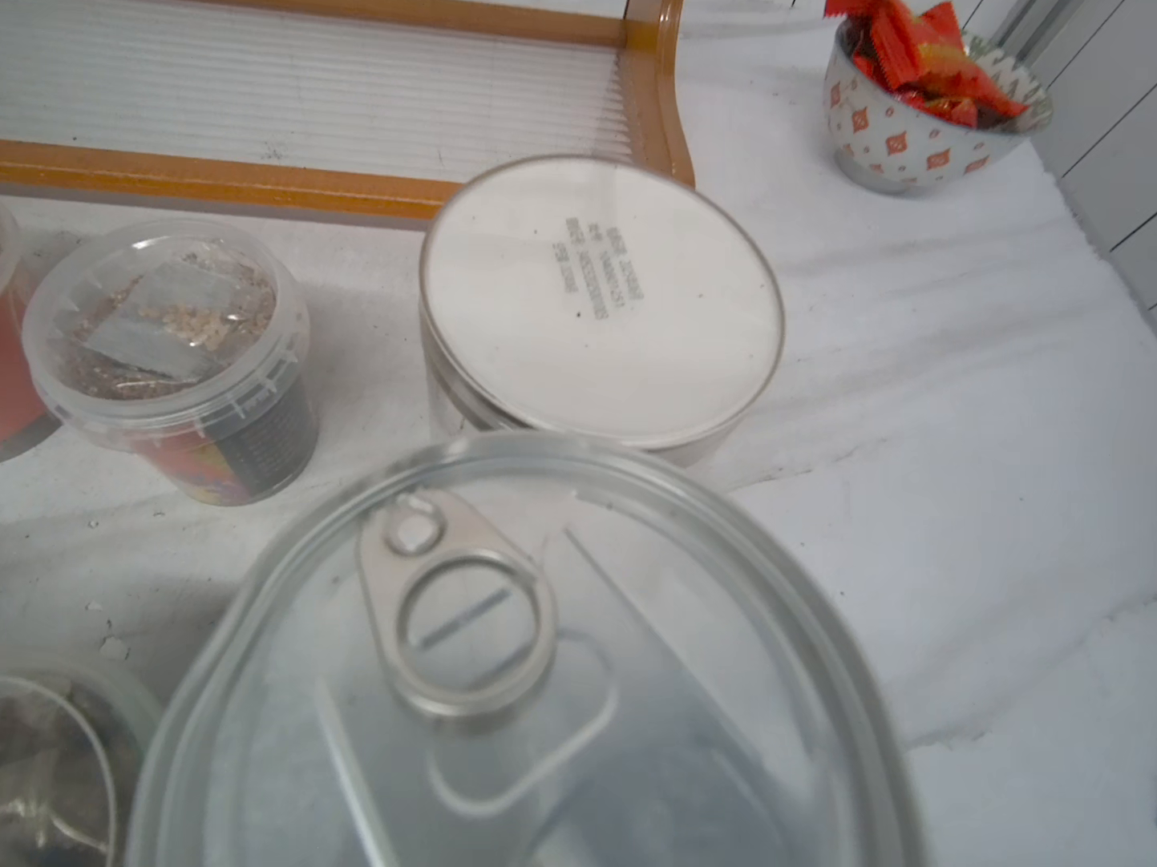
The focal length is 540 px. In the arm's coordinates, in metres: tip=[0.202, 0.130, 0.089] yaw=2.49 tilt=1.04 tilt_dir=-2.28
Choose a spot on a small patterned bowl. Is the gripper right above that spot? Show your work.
Small patterned bowl: at (900, 150)
Going straight down, the gripper lands at: (503, 769)
Gap right in the picture ≈ 0.205 m
Gap up in the picture ≈ 0.272 m
Picture right, in the arm's axes = (cos(yaw), sin(yaw)) = (cos(2.49), sin(2.49)) = (-0.795, 0.606)
Picture up, in the arm's axes = (-sin(yaw), cos(yaw)) = (-0.606, -0.795)
Move = gap right × picture right + gap up × picture up = 0.205 × (-0.795, 0.606) + 0.272 × (-0.606, -0.795) = (-0.328, -0.092) m
Goal = tip + move = (0.202, 0.130) + (-0.328, -0.092) = (-0.126, 0.038) m
Length of the move = √((-0.328)² + (-0.092)²) = 0.341 m
Lined up (within 0.02 m)? 0.341 ≥ 0.02, so no
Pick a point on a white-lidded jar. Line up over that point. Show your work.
White-lidded jar: at (601, 294)
Going straight down, the gripper lands at: (503, 769)
Gap right in the picture ≈ 0.015 m
Gap up in the picture ≈ 0.084 m
Picture right, in the arm's axes = (cos(yaw), sin(yaw)) = (cos(2.49), sin(2.49)) = (-0.795, 0.606)
Picture up, in the arm's axes = (-sin(yaw), cos(yaw)) = (-0.606, -0.795)
Move = gap right × picture right + gap up × picture up = 0.015 × (-0.795, 0.606) + 0.084 × (-0.606, -0.795) = (-0.063, -0.058) m
Goal = tip + move = (0.202, 0.130) + (-0.063, -0.058) = (0.139, 0.072) m
Length of the move = √((-0.063)² + (-0.058)²) = 0.086 m
Already lined up (within 0.02 m)? 0.086 ≥ 0.02, so no
